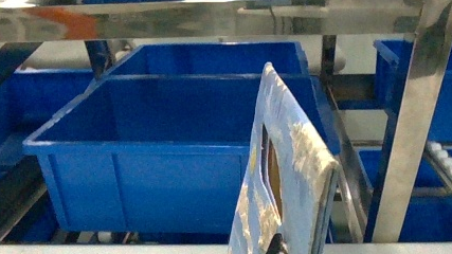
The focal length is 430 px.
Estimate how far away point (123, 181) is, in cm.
65.0
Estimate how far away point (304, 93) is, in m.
0.893
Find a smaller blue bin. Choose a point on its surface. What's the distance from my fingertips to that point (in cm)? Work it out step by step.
Where the fingertips would meet: pixel (289, 250), depth ≈ 10.0 cm
Smaller blue bin: pixel (182, 58), depth ≈ 126.3 cm
Ahead = object depth - fingertip depth = 126.3 - 10.0 = 116.3 cm
Right of the fingertips ≈ -21.7 cm
Down from the fingertips ≈ -30.9 cm
Distance = √(ahead² + right² + down²) = √(116.3² + (-21.7)² + (-30.9)²) = 122.3 cm
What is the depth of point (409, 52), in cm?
42.5
